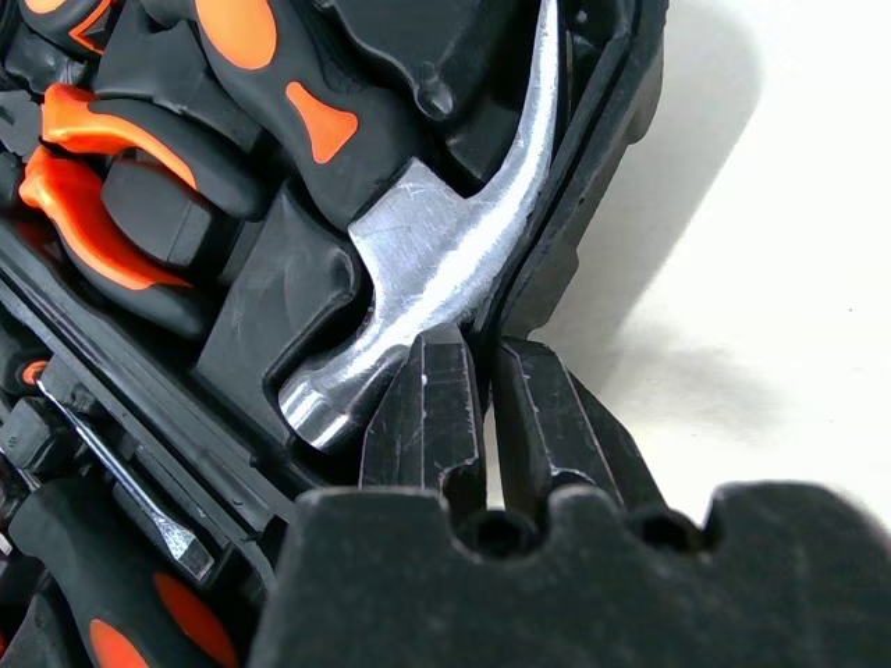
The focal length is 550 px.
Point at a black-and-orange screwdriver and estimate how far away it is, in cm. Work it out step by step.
Location: (348, 131)
Opposite edges: (248, 110), (331, 38)
Span in the image = sqrt((331 - 248)^2 + (110 - 38)^2) = 110 px
Physical span: about 2.6 cm
Distance from the camera = focal length * physical span / span in the image = 550 * 2.6 / 110 = 13.0 cm
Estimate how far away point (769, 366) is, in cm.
10.8
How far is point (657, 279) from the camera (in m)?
0.12
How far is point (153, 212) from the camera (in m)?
0.15
